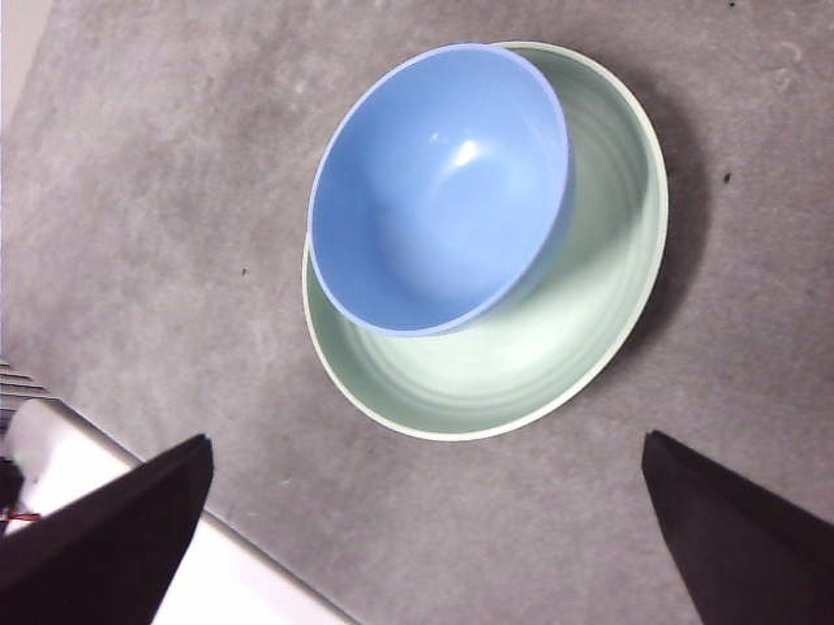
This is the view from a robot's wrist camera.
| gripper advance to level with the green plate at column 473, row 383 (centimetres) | 15.7 |
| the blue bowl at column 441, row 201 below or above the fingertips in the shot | above |
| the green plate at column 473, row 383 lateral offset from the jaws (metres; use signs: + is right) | 0.023 |
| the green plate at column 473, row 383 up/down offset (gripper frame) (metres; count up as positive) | -0.068 |
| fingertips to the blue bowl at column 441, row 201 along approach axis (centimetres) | 22.4 |
